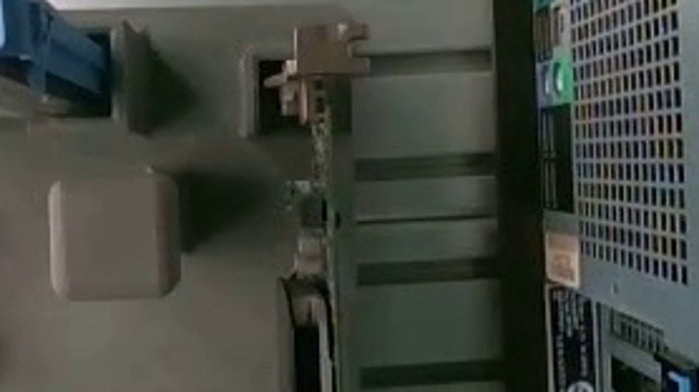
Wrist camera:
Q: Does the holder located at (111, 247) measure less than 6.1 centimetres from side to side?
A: yes
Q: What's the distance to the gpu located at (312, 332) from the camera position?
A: 29.8 centimetres
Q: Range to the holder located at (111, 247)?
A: 23.2 centimetres
